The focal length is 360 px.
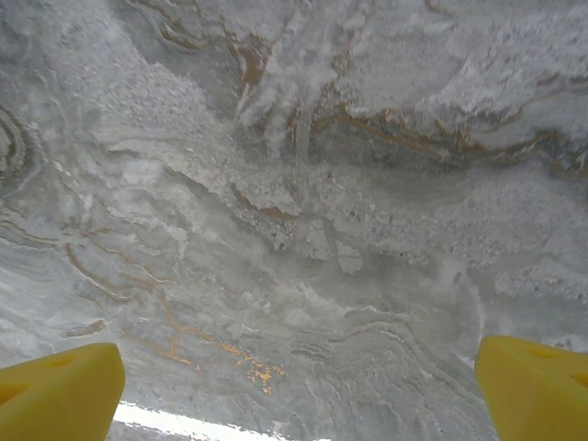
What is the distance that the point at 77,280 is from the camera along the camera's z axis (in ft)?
0.66

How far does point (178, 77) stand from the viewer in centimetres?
20.5

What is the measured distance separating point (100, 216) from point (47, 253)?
3.9 cm

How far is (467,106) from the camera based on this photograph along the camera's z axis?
17.3cm

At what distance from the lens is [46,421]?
66mm

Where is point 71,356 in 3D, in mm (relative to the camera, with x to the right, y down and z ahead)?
(-50, 30, 79)

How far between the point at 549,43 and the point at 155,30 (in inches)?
8.33

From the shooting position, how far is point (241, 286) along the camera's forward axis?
0.598ft

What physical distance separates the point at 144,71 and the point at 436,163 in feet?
0.57

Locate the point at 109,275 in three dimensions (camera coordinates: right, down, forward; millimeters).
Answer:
(-102, 30, 197)

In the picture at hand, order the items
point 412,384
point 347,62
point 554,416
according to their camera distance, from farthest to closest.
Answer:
point 347,62
point 412,384
point 554,416

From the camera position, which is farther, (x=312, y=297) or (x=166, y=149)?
(x=166, y=149)

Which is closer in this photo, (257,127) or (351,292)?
(351,292)

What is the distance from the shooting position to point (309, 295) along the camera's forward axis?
0.576 ft

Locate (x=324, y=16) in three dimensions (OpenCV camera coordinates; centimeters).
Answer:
(1.6, -11.1, 19.4)

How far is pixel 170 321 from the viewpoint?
18.7cm

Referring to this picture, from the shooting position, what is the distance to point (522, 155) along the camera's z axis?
16.6 cm

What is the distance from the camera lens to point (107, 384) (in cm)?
8.5

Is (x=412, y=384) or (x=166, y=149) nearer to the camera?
(x=412, y=384)

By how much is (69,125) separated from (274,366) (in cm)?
18.5

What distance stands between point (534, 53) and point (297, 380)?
0.19 meters

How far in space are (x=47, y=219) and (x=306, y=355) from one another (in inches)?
6.65

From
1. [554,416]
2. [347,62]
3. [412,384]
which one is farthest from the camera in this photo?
[347,62]
